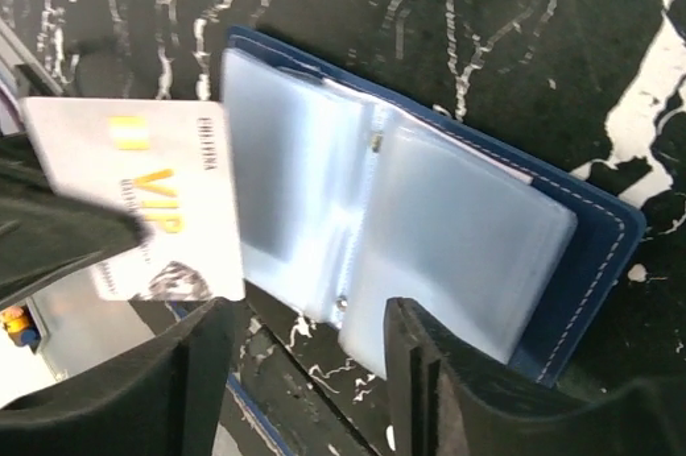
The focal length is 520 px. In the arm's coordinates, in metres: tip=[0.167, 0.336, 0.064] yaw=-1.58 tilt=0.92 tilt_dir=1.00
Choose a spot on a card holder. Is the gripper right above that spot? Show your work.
Card holder: pixel (371, 203)
Going straight down, the gripper lands at: (394, 265)
Error right in the picture ≈ -0.011 m
Error up in the picture ≈ 0.018 m
Picture right, in the arm's axes = (cos(yaw), sin(yaw)) = (cos(-1.58), sin(-1.58)) = (-0.009, -1.000)
Picture up, in the arm's axes = (-sin(yaw), cos(yaw)) = (1.000, -0.009)
Move = error right × picture right + error up × picture up = -0.011 × (-0.009, -1.000) + 0.018 × (1.000, -0.009) = (0.018, 0.011) m
Target = tip + move = (0.167, 0.336) + (0.018, 0.011) = (0.185, 0.347) m
Length of the move = √(0.018² + 0.011²) = 0.021 m
Lined up (within 0.02 m)? 0.021 ≥ 0.02, so no
